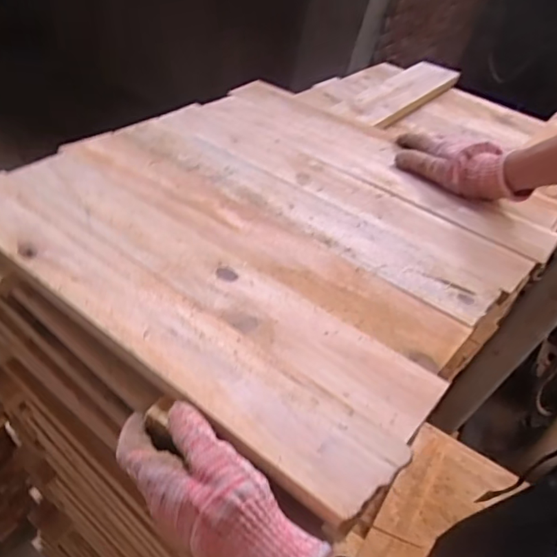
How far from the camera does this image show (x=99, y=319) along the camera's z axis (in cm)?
39.2

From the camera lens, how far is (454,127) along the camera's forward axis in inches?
38.02

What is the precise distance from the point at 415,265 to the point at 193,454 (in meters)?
0.329

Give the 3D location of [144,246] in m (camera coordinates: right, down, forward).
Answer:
(-0.135, -0.031, 0.473)

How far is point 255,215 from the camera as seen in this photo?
1.822 ft

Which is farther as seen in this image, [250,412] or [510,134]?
[510,134]

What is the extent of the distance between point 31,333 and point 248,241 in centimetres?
24.7

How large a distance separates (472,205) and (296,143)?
0.236 metres

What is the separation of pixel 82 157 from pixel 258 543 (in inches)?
19.24

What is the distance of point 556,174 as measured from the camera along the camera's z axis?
60.7cm

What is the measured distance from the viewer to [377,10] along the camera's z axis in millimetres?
2277

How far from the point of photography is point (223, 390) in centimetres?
36.4

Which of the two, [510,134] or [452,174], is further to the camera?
[510,134]

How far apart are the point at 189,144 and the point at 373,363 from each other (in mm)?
394

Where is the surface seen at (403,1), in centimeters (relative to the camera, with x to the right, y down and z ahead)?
(51.3, -122.5, 253.0)

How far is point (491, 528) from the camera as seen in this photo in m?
0.759

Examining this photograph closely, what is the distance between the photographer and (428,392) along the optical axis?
41.1 cm

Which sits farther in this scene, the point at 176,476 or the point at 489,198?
the point at 489,198

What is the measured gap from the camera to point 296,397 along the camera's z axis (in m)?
0.373

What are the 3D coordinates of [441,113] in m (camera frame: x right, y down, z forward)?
(0.276, -0.288, 1.003)

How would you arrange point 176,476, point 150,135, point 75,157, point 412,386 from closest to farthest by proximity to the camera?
point 176,476, point 412,386, point 75,157, point 150,135

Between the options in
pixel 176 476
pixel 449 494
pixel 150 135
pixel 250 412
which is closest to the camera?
pixel 176 476

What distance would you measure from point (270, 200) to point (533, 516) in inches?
23.39
